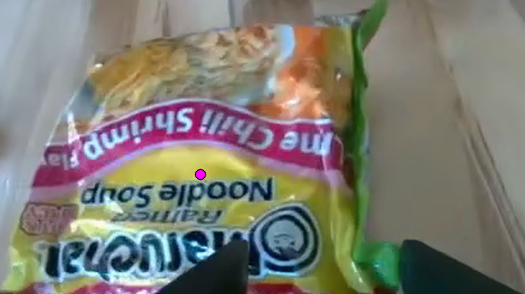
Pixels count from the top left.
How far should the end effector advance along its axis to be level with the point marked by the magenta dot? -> 2.8 centimetres
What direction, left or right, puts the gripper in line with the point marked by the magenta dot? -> Left
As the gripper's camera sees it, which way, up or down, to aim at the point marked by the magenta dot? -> Up
